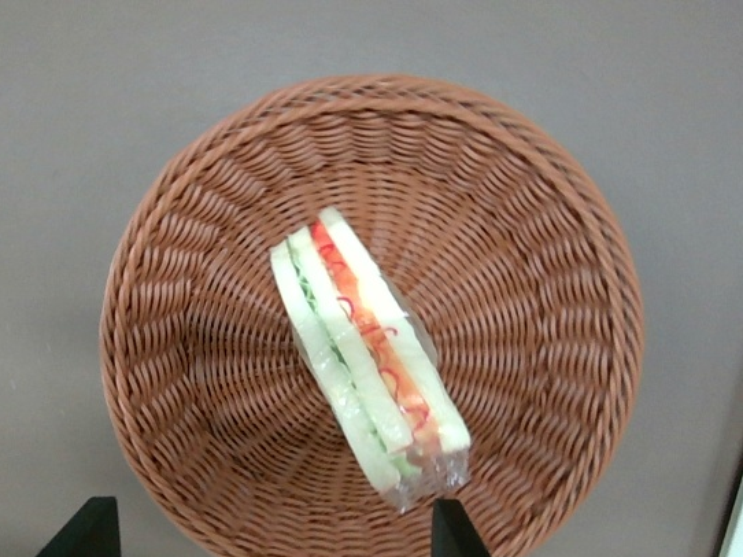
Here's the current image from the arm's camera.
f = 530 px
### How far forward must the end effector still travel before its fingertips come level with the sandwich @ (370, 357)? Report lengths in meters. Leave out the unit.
0.084

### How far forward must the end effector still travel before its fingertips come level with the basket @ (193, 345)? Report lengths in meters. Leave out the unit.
0.175

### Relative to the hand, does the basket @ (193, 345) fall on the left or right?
left

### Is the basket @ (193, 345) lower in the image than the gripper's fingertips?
no

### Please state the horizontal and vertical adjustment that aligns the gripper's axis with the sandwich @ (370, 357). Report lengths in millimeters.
36 right, 29 up

